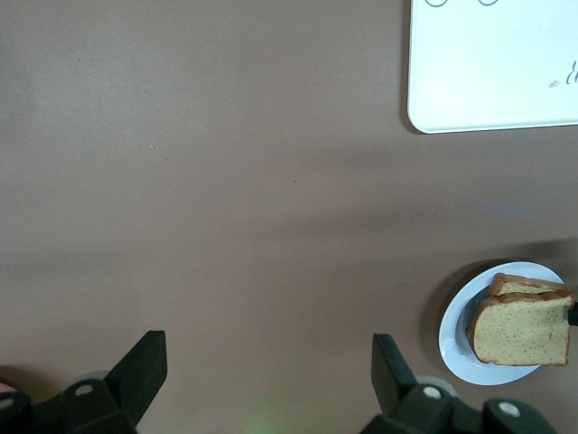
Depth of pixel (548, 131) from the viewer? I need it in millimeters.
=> 501
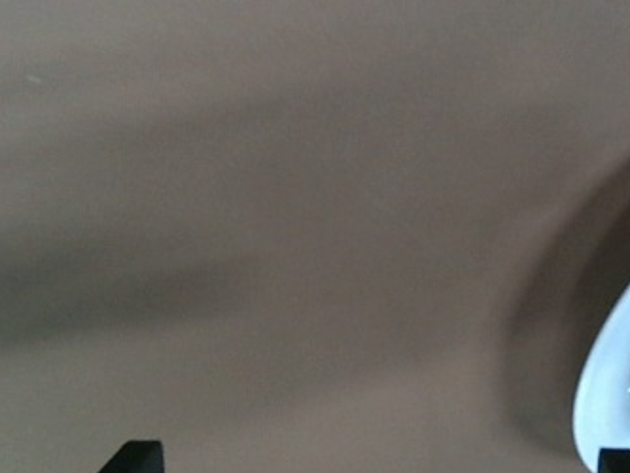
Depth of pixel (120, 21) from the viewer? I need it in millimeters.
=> 181
